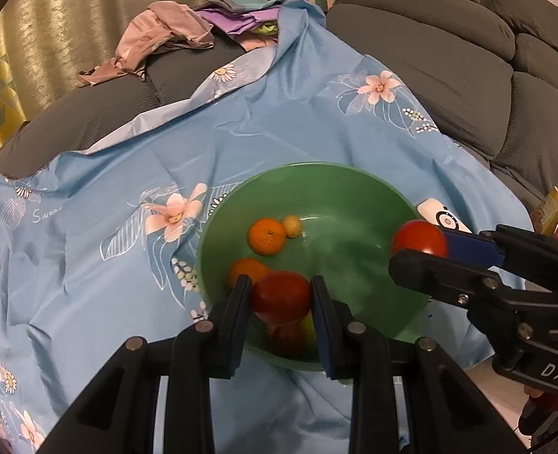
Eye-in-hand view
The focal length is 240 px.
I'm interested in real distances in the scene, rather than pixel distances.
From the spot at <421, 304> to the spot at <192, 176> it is 35.5 centimetres.
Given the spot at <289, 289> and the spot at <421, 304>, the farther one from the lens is the spot at <421, 304>.
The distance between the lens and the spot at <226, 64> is 50.3 centimetres.
